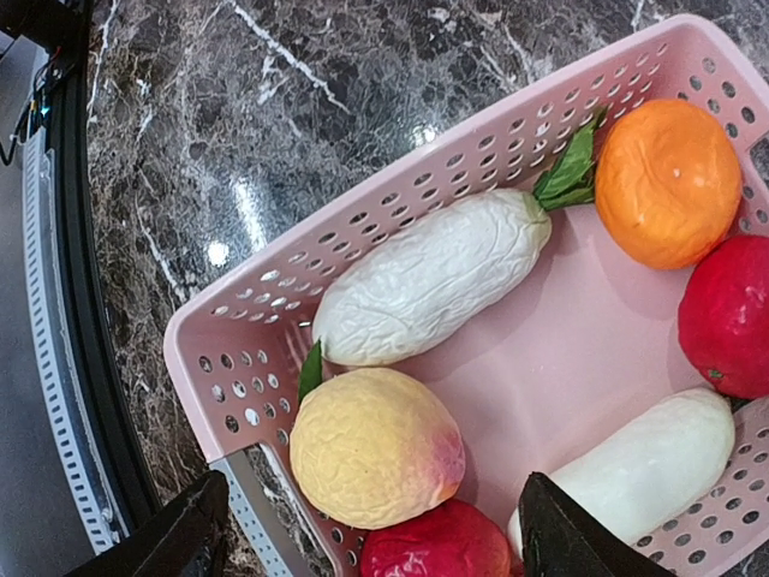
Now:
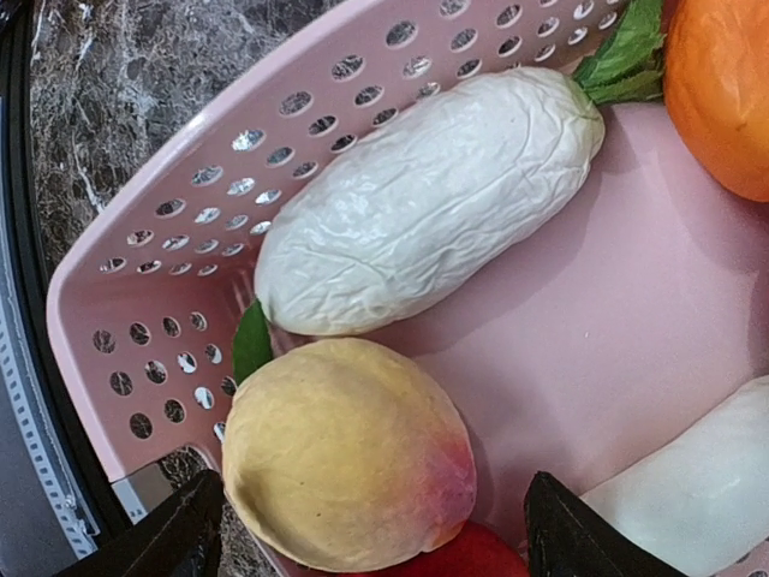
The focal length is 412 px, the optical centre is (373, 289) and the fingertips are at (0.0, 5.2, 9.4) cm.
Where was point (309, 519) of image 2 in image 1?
[359, 475]
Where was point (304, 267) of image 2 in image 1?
[354, 319]
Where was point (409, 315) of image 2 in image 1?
[419, 352]
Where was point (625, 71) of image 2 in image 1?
[566, 188]
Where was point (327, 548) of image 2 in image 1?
[369, 499]
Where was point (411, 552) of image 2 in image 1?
[423, 503]
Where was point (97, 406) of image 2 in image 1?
[204, 407]
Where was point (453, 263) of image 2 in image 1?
[449, 318]
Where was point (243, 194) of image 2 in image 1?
[313, 269]
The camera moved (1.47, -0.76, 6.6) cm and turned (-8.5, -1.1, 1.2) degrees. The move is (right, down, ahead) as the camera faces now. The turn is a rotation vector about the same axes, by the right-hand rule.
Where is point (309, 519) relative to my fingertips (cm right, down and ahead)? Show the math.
Same point in image 1: (359, 475)
Lens distortion: large, but it has little effect on this depth
With the camera's turn undone = (359, 475) rotated by (8.5, 1.1, -1.2) degrees = (371, 406)
Shift in y = 406 - 519 = -113 px
Pixels from centre = 406 - 289 = 117 px
Depth = (focal length × move down - pixels from centre × move ahead) / shift = (412 × (-0.76) - 117 × 6.6) / (-113) = (-313.12 - 772.2) / (-113) = -1085.32 / (-113) = 9.6 cm
Right of the camera ≈ -1.7 cm
Down from the camera ≈ 6.0 cm
From the fingertips = (right, down, depth) - fingertips = (-1.7, 6.0, 9.6) - (0.0, 5.2, 9.4) = (-1.7, 0.8, 0.2) cm
Would the fingertips close on that exact spot? yes
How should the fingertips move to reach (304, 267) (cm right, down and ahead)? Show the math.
Same point in image 1: (354, 319)
Lens distortion: small
With the camera's turn undone = (354, 319) rotated by (8.5, 1.1, -1.2) degrees = (362, 258)
Shift in x = 362 - 304 = 58 px
Pixels from centre = 362 - 373 = -11 px
Depth = (focal length × move right - pixels from centre × move ahead) / shift = (412 × 1.47 - (-11) × 6.6) / 58 = (605.64 - (-72.6)) / 58 = 678.24 / 58 = 11.7 cm
Right of the camera = (x - centre x) × depth / focal length = (304 - 373) × 11.7 / 412 = -2.0 cm
Down from the camera = (y - centre y) × depth / focal length = (267 - 289) × 11.7 / 412 = -0.6 cm
From the fingertips = (right, down, depth) - fingertips = (-2.0, -0.6, 11.7) - (0.0, 5.2, 9.4) = (-2.0, -5.8, 2.3) cm
Would the fingertips close on that exact spot? no
